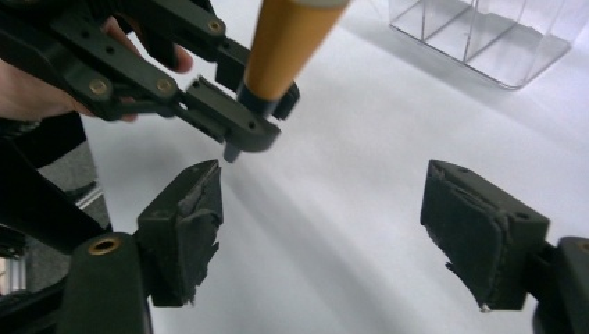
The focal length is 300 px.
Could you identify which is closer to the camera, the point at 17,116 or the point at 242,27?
the point at 17,116

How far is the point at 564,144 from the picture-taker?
7.28 inches

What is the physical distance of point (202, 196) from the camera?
0.09 metres

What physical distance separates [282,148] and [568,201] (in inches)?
7.29

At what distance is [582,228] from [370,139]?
12.9 centimetres

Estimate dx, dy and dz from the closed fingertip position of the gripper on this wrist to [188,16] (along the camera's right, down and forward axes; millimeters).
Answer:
(-55, -72, 19)

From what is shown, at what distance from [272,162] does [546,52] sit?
217 mm

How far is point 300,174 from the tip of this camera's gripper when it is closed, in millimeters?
117

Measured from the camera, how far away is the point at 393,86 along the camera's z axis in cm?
24.5

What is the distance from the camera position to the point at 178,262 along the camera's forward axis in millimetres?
72

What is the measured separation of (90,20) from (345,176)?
167mm

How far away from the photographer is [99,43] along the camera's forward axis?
11.2 centimetres

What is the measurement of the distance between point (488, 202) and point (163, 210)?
0.259 feet

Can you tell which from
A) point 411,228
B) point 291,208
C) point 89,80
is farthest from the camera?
point 291,208

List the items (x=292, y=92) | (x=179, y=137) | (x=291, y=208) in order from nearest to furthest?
(x=292, y=92) → (x=291, y=208) → (x=179, y=137)

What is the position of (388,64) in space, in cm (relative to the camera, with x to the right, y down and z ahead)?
(8.1, -8.7, 25.8)

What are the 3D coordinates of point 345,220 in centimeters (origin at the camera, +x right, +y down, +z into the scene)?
(3.4, 3.6, 20.2)

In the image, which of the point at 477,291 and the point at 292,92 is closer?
the point at 477,291

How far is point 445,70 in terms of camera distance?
23.8cm

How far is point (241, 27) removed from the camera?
0.35 m

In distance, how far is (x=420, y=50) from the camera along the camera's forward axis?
0.838 feet

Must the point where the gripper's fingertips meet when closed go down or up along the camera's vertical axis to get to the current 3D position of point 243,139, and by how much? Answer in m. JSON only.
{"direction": "up", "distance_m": 0.018}

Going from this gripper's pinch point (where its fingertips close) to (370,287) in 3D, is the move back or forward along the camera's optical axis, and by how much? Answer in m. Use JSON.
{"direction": "forward", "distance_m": 0.065}

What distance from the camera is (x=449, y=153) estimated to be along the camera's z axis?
8.02 inches

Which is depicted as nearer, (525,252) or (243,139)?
(525,252)

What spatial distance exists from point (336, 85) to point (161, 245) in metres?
0.22

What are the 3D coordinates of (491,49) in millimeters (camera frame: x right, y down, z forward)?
(141, -84, 214)
